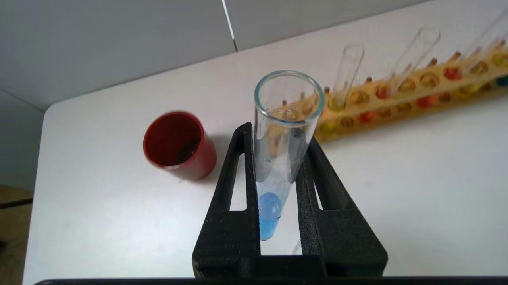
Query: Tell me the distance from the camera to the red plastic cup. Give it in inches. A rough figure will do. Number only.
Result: 16
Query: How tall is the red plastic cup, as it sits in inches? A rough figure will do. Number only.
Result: 4
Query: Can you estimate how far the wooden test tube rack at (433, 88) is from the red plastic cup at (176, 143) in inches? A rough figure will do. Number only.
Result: 14
